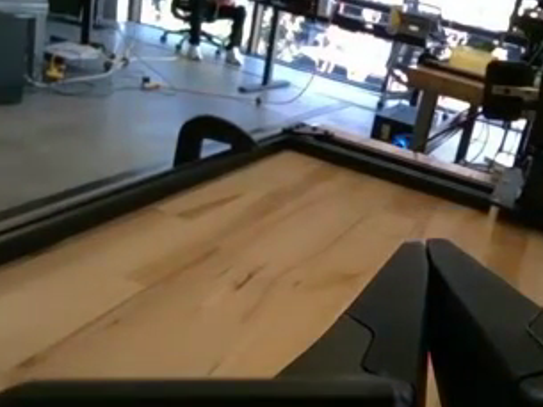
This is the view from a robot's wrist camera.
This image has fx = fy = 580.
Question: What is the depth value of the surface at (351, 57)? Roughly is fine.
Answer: Seen from the camera, the surface at (351, 57) lies at a depth of 467 centimeters.

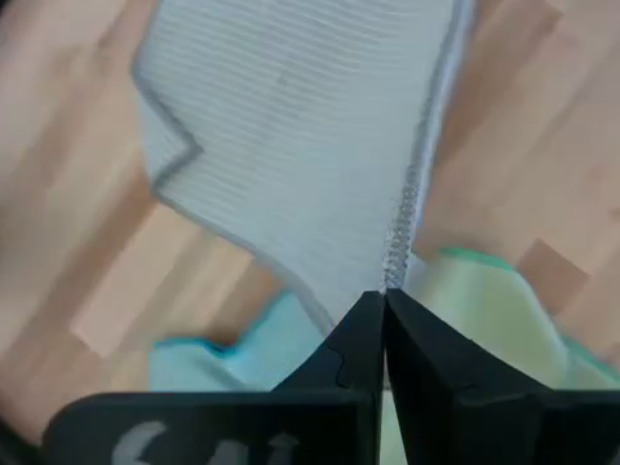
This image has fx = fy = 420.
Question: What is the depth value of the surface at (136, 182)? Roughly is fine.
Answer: Seen from the camera, the surface at (136, 182) lies at a depth of 37 centimeters.

